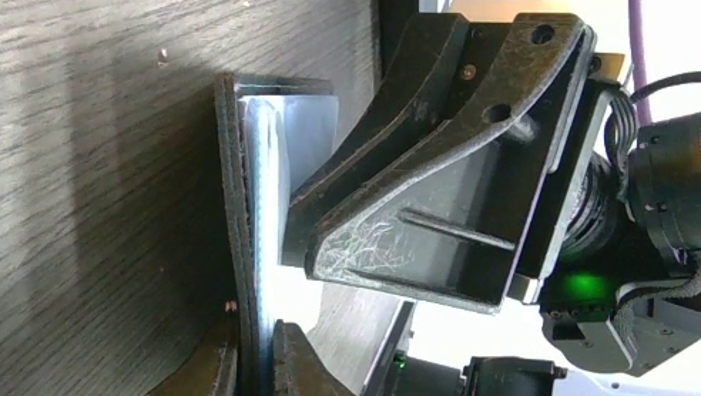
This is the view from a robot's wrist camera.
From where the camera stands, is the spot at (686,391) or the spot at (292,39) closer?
spot at (292,39)
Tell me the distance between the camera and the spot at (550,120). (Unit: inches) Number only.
8.3
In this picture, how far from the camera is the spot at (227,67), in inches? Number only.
6.7
